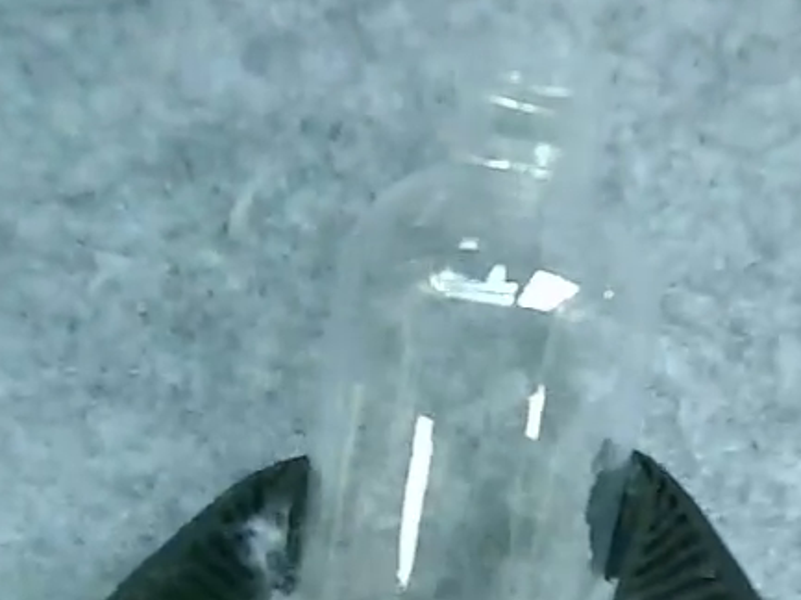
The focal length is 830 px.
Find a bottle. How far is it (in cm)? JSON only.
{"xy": [489, 339], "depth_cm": 12.2}
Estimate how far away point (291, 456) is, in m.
0.131
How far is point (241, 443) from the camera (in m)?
0.130
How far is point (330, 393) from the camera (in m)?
0.127
